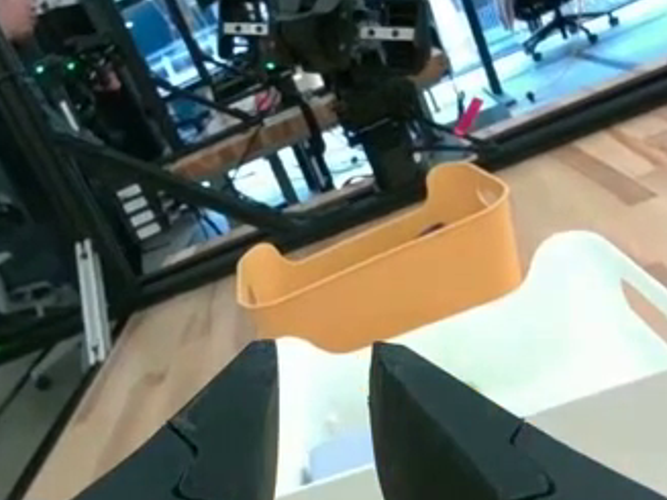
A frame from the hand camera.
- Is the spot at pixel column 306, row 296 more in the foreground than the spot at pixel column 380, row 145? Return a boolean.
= True
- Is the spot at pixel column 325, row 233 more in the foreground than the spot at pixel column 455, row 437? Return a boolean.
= False
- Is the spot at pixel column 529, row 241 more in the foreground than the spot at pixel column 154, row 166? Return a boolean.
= True
